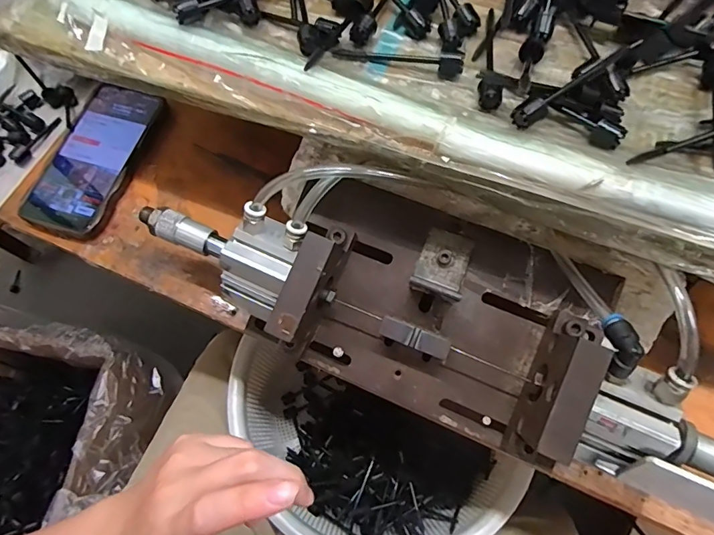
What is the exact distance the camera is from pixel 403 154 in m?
0.279

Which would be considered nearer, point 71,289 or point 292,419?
point 292,419

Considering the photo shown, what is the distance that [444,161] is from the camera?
0.272 metres

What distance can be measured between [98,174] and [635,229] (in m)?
0.433

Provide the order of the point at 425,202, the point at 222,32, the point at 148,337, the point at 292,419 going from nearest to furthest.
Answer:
the point at 222,32, the point at 425,202, the point at 292,419, the point at 148,337

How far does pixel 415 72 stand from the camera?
0.305 meters

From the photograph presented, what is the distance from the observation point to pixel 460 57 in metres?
0.295

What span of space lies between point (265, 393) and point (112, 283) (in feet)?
3.115

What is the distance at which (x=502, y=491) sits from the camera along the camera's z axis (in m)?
0.499

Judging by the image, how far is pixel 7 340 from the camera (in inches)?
25.08

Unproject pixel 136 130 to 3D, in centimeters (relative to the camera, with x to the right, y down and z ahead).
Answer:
(-21.8, -13.6, 44.0)

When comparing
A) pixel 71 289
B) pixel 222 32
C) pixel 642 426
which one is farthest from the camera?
pixel 71 289

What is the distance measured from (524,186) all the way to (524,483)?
37.0 cm

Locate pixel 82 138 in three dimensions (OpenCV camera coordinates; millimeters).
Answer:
(-265, -124, 428)

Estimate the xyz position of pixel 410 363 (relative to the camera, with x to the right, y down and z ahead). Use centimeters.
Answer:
(4.0, 7.2, 34.2)

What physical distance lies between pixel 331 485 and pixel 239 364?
17.8cm

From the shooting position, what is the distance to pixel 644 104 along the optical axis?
0.968ft

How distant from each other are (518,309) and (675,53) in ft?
0.649

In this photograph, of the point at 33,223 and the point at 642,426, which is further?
the point at 33,223

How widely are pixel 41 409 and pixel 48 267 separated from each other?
527 millimetres

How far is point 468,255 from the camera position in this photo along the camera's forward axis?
341 mm

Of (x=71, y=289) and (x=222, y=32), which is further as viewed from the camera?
(x=71, y=289)

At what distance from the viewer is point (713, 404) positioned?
0.356 metres
